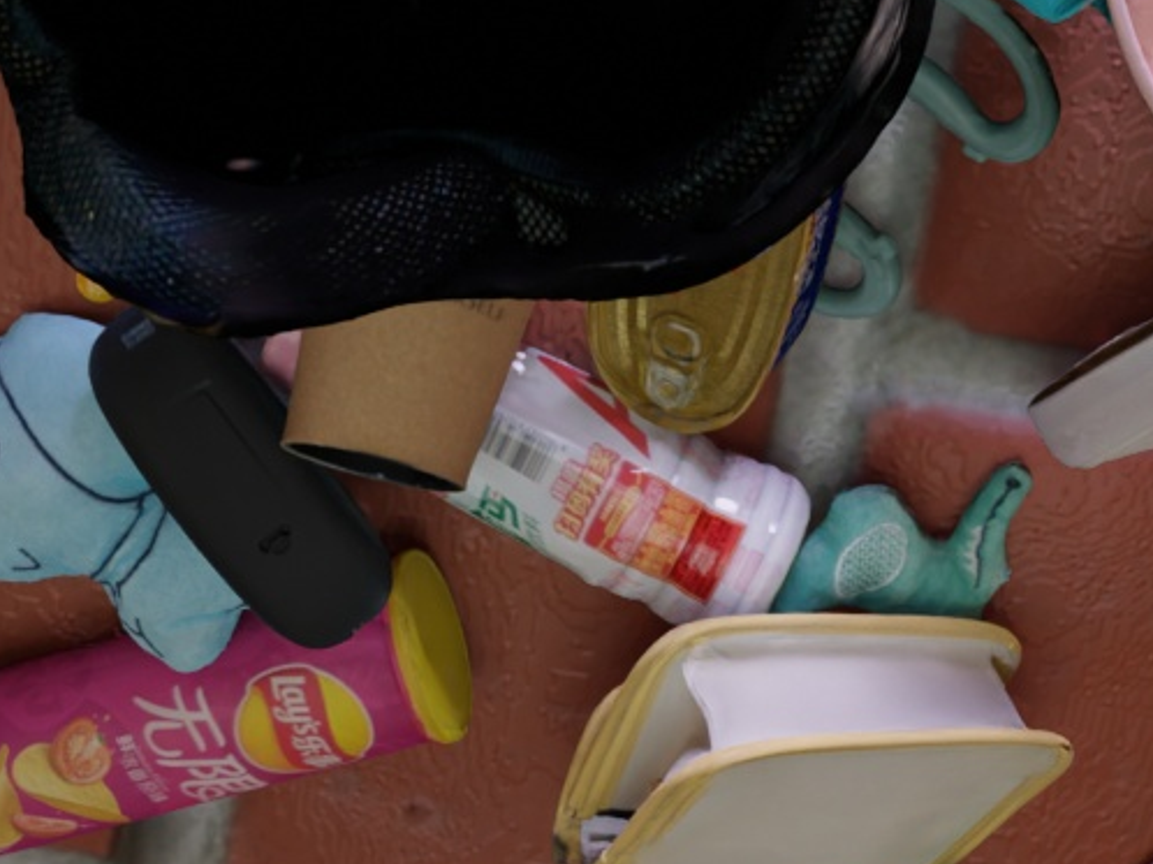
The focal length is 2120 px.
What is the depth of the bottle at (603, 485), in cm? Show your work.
Edge pixels: (488, 429), (785, 576)
Physical span across the view: about 11.8 cm
Apparent span = sqrt((785 - 488)^2 + (576 - 429)^2) = 331 px
Distance = focal length * physical span / apparent span = 2120 * 11.8 / 331 = 75.6 cm
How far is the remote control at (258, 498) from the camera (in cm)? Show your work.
Edge pixels: (122, 314), (354, 634)
Physical span across the view: about 13.3 cm
Apparent span = sqrt((354 - 122)^2 + (634 - 314)^2) = 395 px
Distance = focal length * physical span / apparent span = 2120 * 13.3 / 395 = 71.4 cm
